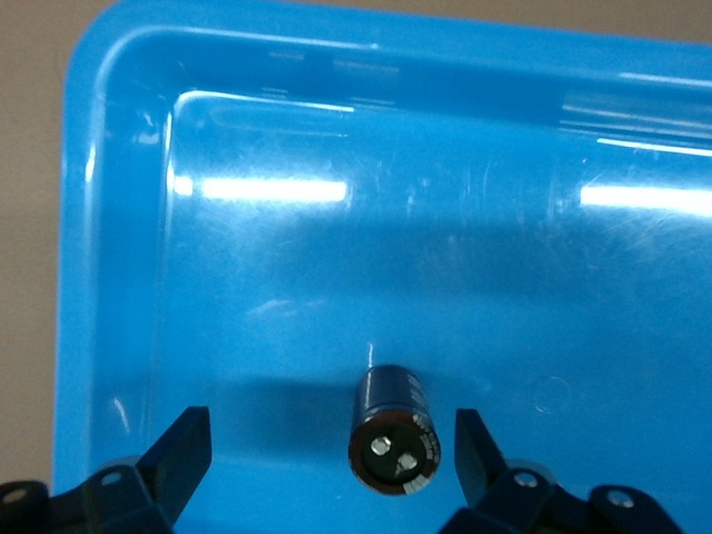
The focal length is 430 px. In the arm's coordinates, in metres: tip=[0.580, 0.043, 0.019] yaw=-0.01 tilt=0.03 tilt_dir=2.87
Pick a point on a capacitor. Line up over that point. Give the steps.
Capacitor: at (393, 428)
Spot straight below the gripper: (337, 411)
Error right in the image: about 0.022 m
Error up in the image: about 0.012 m (measured parallel to the ground, though from here the point appears below the landing spot)
Image right, in the arm's axes = (cos(yaw), sin(yaw)) = (cos(-0.01), sin(-0.01)) = (1.000, -0.010)
Image up, in the arm's axes = (-sin(yaw), cos(yaw)) = (0.010, 1.000)
Move = error right * image right + error up * image up = 0.022 * (1.000, -0.010) + 0.012 * (0.010, 1.000) = (0.022, 0.012) m
New position = tip + move = (0.580, 0.043) + (0.022, 0.012) = (0.602, 0.055) m
Distance to move = sqrt(0.022^2 + 0.012^2) = 0.025 m
Already lined up (within 0.02 m)? 0.025 >= 0.02, so no
